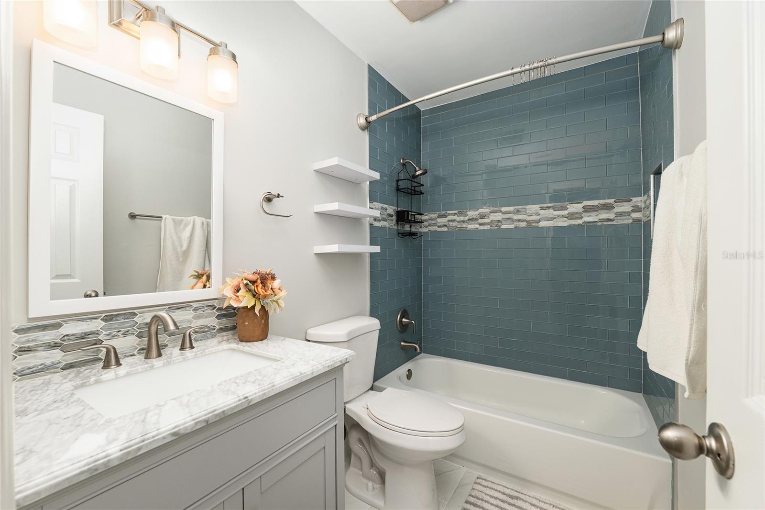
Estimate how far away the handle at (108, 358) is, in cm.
82.9
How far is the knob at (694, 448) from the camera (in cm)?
42.3
